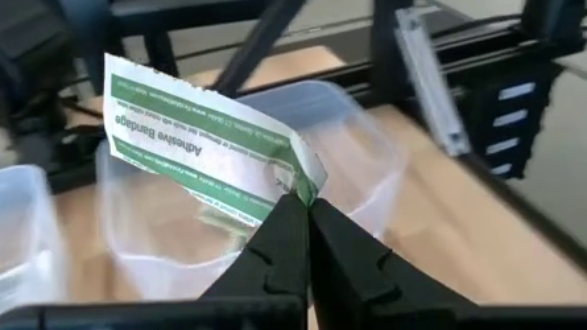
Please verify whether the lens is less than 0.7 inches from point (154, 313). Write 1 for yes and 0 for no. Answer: 0
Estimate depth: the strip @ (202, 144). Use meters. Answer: Depth: 0.11 meters.
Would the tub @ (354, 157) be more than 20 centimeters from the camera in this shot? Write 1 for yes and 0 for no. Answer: 1
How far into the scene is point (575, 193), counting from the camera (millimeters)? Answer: It's about 1461 millimeters away.
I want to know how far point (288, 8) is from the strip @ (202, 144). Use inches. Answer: Roughly 12 inches in a straight line.
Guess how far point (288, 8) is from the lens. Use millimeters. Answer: Around 381 millimeters.
